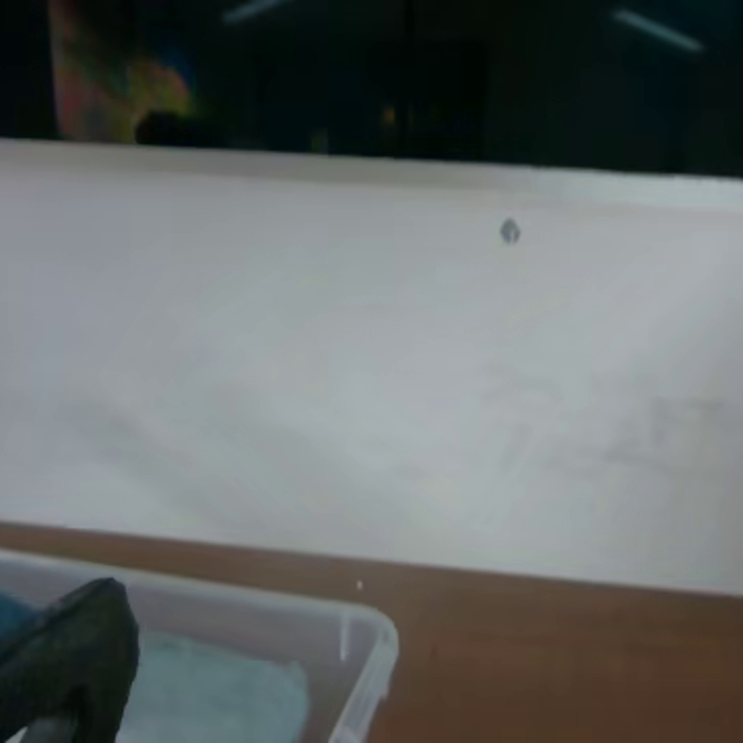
* **the container seen at (333,636) gripper-relative location:** 65 mm to the left, then 202 mm down, then 188 mm forward.
